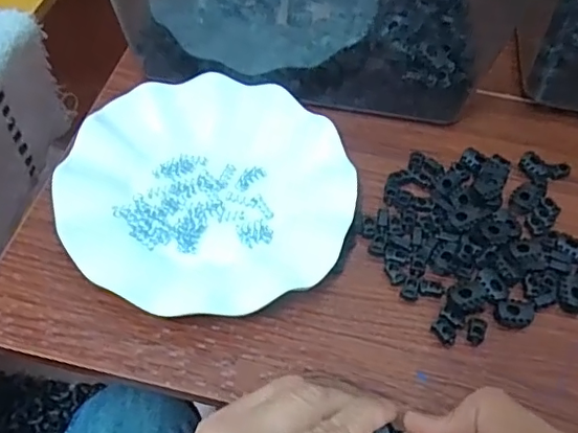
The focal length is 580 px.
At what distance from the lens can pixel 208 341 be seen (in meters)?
0.340

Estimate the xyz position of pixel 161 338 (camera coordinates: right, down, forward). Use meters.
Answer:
(-0.074, 0.071, 0.339)

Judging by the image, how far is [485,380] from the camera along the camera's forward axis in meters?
0.331

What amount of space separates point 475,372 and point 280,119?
209 mm

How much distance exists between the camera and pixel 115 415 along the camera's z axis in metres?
0.442

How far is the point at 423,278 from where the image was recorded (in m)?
0.362

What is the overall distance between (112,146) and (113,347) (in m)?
0.137

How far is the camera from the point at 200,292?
33.9 centimetres

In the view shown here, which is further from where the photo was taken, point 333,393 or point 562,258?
point 562,258

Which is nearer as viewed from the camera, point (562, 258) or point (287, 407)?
point (287, 407)

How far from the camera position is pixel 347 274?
14.41 inches

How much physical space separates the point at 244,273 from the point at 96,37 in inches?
14.77

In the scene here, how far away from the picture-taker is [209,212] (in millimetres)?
380

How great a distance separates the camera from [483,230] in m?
0.370

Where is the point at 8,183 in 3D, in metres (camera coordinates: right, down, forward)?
(-0.264, -0.031, 0.550)

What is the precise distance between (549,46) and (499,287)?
18.9 cm

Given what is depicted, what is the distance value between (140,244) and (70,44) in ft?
1.066

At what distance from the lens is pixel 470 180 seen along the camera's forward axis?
40.0cm

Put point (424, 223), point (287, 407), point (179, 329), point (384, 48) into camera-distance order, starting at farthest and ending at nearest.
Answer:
point (384, 48)
point (424, 223)
point (179, 329)
point (287, 407)

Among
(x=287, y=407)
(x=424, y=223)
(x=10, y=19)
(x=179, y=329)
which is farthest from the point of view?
(x=10, y=19)

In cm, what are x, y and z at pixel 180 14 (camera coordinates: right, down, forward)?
(-8.5, -15.9, 45.9)

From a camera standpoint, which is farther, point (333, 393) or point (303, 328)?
point (303, 328)

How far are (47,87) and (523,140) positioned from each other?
44.1cm
